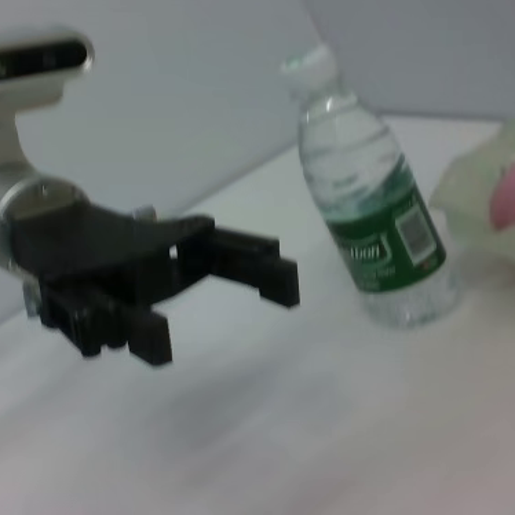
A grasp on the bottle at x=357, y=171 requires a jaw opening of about 0.057 meters.
